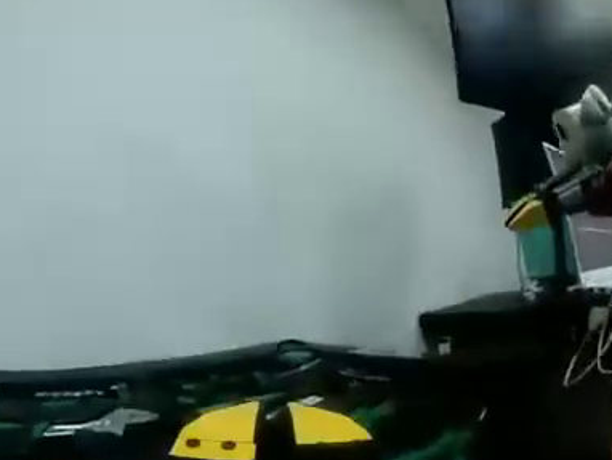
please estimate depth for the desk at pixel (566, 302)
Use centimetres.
76.2 centimetres
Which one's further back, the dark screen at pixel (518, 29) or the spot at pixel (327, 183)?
the spot at pixel (327, 183)
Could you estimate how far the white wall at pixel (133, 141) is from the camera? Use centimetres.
61.0 centimetres
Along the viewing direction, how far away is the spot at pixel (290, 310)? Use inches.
32.9 inches
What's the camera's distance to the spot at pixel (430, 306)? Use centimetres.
131.9 centimetres
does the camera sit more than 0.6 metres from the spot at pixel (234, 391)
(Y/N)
N
